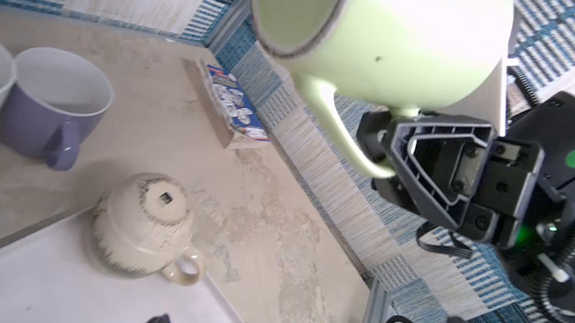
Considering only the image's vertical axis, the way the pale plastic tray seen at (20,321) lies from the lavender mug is down.
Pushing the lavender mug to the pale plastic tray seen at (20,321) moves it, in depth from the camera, closer
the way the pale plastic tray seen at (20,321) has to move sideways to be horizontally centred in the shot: right.
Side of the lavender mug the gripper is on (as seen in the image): right
